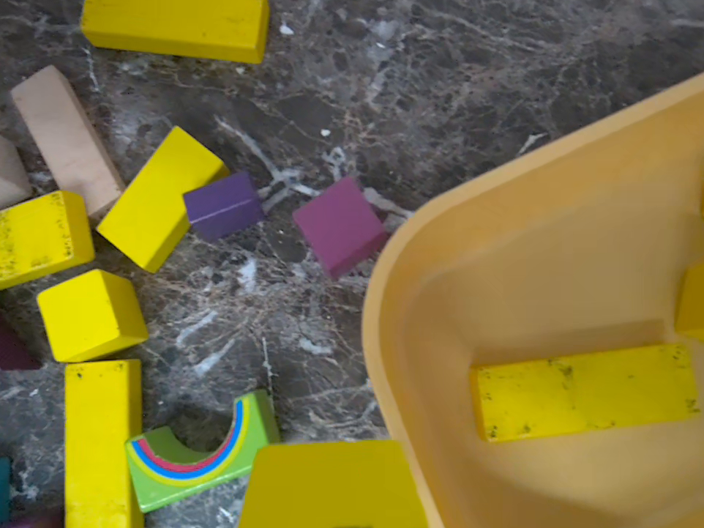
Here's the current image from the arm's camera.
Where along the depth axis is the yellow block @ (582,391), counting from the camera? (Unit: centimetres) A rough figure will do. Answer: 21 centimetres, roughly.
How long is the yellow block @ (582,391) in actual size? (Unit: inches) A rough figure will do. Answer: 4 inches end to end.
